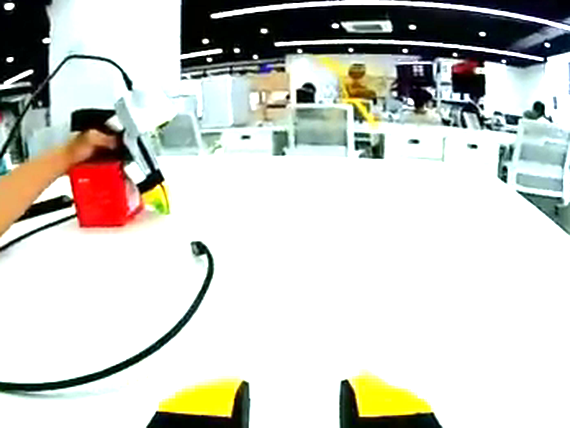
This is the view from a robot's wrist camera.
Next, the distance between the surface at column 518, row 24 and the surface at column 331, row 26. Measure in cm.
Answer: 328.3 centimetres
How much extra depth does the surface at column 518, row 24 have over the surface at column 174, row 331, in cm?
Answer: 390.9 centimetres
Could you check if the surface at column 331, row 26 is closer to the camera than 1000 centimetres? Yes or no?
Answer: Yes
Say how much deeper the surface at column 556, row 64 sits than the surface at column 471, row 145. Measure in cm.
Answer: 212.2 centimetres
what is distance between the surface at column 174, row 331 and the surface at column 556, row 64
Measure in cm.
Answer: 667.9 centimetres
